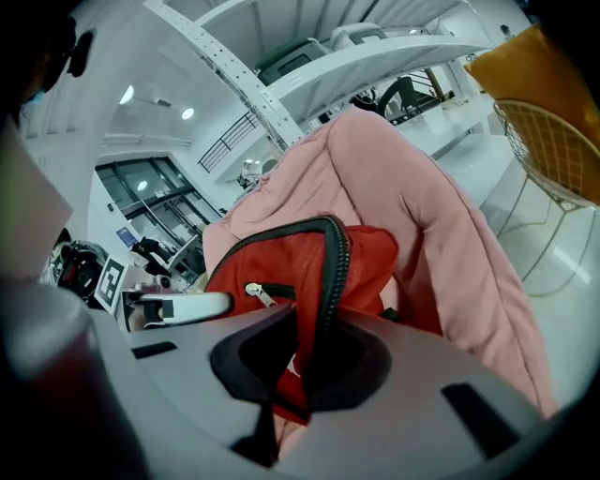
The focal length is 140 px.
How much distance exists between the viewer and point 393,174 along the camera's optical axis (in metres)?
0.20

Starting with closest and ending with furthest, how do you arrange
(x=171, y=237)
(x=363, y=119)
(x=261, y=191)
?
1. (x=363, y=119)
2. (x=261, y=191)
3. (x=171, y=237)

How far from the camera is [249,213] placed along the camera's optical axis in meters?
0.37

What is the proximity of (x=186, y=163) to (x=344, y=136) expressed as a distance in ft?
21.83

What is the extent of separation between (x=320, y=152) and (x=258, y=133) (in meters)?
5.80

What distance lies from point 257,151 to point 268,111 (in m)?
5.54

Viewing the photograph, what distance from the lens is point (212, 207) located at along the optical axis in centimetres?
505.1

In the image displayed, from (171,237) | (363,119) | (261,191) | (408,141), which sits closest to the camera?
(408,141)

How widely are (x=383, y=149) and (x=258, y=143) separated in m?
5.80

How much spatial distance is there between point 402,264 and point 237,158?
6.05m

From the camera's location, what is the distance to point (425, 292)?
0.18 meters

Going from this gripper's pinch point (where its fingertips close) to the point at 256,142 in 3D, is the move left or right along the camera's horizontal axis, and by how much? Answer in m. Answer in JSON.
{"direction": "left", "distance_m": 1.739}

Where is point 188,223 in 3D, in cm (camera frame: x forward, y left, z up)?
(376.0, 360.4, 42.2)

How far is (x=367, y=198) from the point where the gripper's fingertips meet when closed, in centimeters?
24.4

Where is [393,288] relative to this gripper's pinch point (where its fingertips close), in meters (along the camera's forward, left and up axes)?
(0.173, -0.210, -0.063)

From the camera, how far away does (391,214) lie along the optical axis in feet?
0.74

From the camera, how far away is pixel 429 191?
162 millimetres

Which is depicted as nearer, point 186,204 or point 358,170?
point 358,170

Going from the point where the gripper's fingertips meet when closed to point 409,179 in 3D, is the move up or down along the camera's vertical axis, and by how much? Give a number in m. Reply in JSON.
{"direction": "up", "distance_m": 0.144}

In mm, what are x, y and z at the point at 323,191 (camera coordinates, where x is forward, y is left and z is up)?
(316, -48, 104)

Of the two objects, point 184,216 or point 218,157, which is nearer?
point 184,216

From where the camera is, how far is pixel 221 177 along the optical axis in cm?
487.1

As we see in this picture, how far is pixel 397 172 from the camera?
0.20 meters

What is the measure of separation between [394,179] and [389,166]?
2.5cm

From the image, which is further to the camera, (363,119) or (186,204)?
(186,204)

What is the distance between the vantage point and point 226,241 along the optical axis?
0.42 m

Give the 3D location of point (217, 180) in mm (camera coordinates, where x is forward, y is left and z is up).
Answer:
(4865, 3342, 2218)
